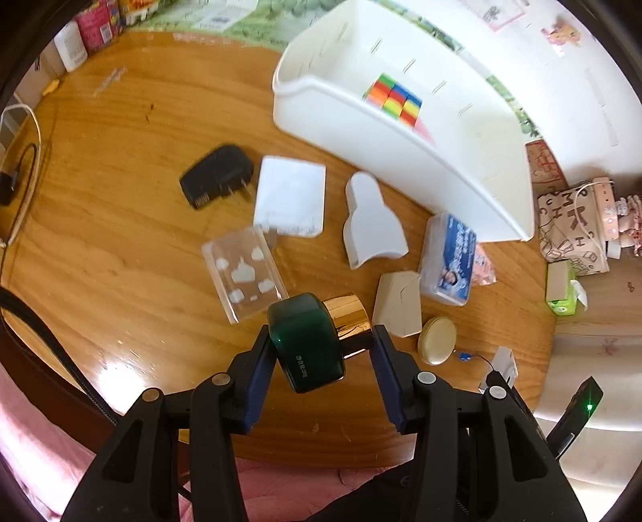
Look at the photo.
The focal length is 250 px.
1. The point at (153, 134) is it farther from camera than the point at (461, 88)? Yes or no?
no
2. Tell me how far it is between the point at (153, 134) and the point at (365, 152).
20.6 centimeters
3. Camera-to-point at (282, 379) range?
19.5 centimeters
